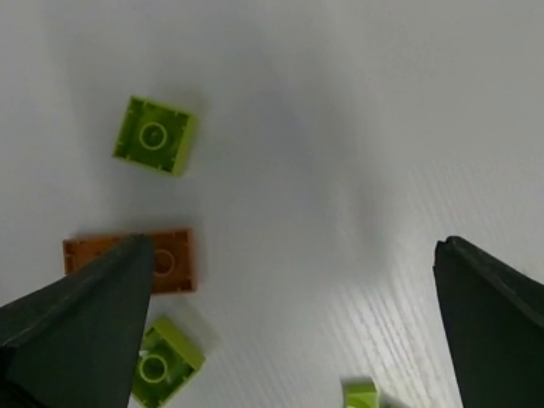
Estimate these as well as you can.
Prompt: If you counted objects on each side of the photo's vertical midline, which side's count, right or left, would leave out the orange-brown lego at column 173, row 258?
Options: left | right
Response: right

Prompt: From the camera's view, would pushing the tiny yellow-green lego at column 361, row 395 on its left side make it slide toward the orange-brown lego at column 173, row 258?
Options: yes | no
Response: no

Prompt: To centre the tiny yellow-green lego at column 361, row 395 in the shot, which way should the camera pan, right or left?
Options: left | right
Response: right

